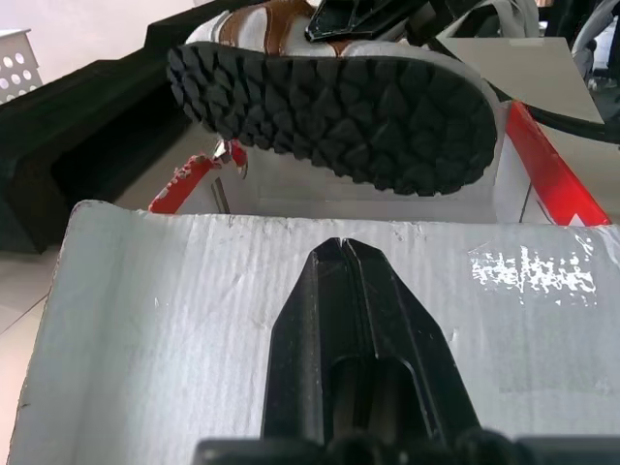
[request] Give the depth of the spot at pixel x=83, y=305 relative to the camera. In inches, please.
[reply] 4.4 in
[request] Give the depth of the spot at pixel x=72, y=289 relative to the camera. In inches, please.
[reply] 4.4 in
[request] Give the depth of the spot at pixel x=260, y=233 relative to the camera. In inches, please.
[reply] 4.8 in
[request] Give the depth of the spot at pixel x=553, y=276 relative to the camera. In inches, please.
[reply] 4.5 in
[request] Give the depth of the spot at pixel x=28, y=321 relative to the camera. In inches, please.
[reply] 9.3 in
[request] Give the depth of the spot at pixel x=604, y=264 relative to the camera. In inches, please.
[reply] 4.2 in
